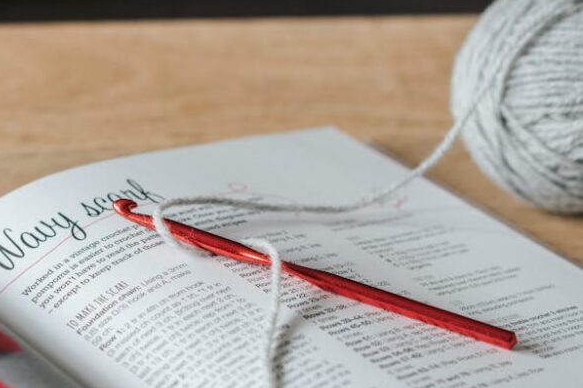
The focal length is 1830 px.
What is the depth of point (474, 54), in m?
0.682
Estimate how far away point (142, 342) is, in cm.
56.2
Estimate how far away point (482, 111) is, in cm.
67.9
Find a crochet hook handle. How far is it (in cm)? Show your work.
Position in the image: (329, 281)
Edge pixels: (114, 208), (513, 343)
Apparent size = √((513 − 114)² + (343 − 208)²) = 421 px
True size ≈ 13.5 cm
Depth = focal length × true size / apparent size = 1830 × 13.5 / 421 = 58.7 cm
